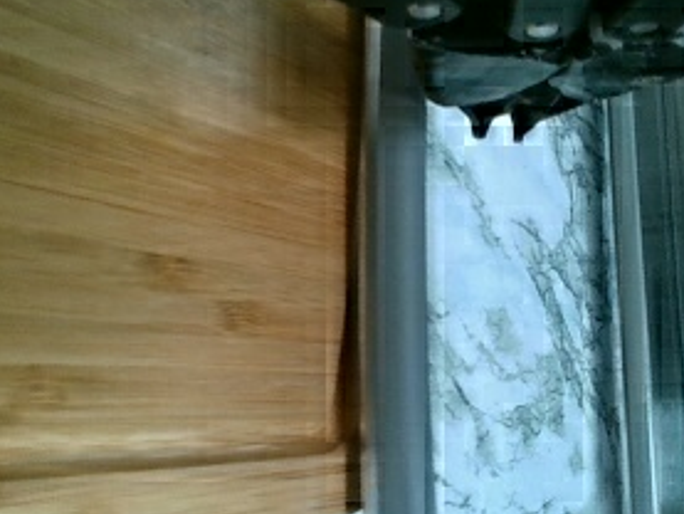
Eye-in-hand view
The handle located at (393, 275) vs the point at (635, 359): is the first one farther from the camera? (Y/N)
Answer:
N
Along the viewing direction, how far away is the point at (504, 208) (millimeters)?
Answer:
284 millimeters
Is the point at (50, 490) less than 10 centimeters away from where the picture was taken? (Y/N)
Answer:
N
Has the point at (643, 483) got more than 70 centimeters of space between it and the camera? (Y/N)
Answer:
N
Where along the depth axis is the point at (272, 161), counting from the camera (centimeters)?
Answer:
17.1 centimeters
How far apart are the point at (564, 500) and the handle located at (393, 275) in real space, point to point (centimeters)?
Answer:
16.3 centimeters
